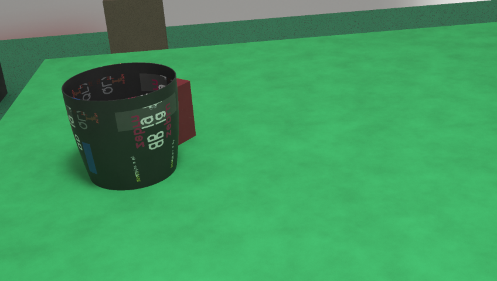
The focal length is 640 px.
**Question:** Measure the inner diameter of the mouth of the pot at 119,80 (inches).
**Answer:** around 6.4 inches

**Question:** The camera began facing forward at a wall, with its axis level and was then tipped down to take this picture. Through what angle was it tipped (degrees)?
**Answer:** around 25 deg

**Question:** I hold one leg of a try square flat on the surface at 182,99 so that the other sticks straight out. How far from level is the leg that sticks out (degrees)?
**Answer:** around 0 deg

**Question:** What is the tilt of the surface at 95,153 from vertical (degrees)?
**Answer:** around 7 deg

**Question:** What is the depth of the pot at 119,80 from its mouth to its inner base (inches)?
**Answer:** around 5.4 inches

